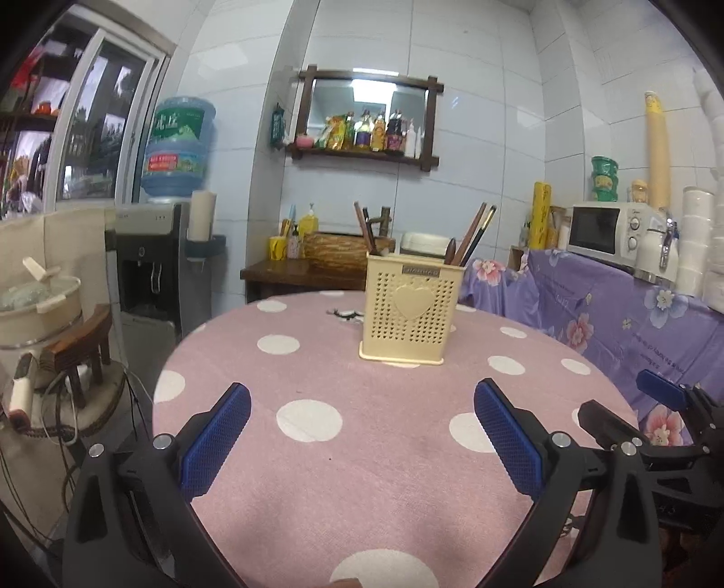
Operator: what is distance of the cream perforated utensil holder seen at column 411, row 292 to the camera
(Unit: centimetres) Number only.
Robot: 38.3
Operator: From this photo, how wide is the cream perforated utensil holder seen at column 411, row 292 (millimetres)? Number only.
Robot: 129
